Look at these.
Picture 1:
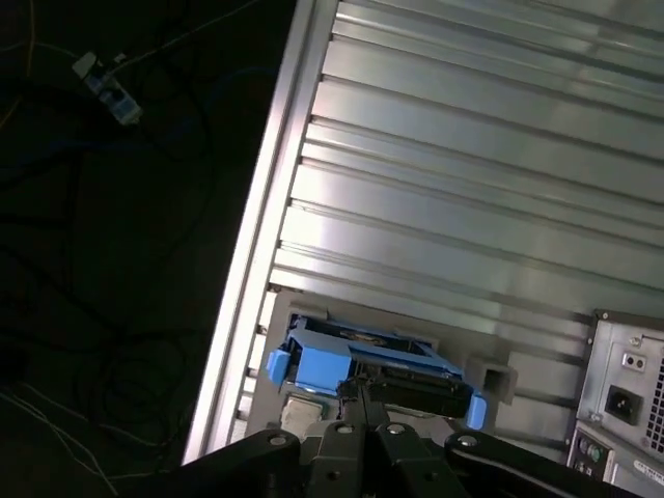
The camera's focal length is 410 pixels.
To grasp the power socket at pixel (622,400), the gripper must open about 3 cm.
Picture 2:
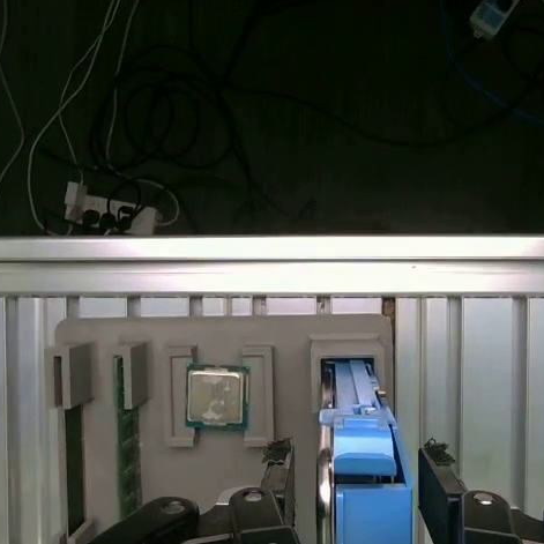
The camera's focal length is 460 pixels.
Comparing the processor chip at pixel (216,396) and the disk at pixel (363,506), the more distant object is the processor chip.
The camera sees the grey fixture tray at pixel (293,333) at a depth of 27 cm.
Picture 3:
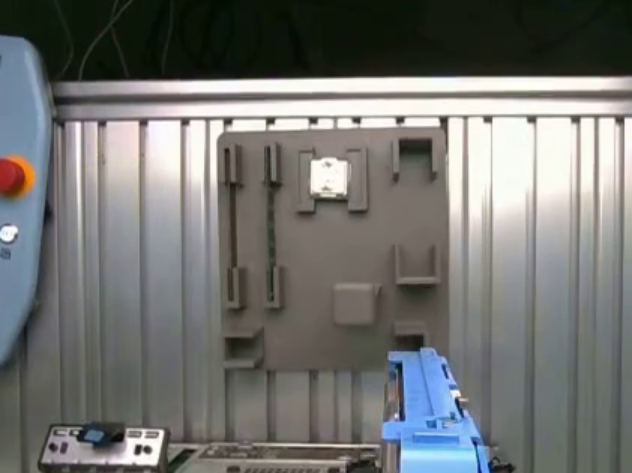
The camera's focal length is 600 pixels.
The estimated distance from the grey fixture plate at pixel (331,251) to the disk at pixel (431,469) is 42 cm.
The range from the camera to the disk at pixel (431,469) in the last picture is 12 cm.
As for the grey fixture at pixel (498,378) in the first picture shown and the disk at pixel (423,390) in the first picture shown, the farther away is the grey fixture.
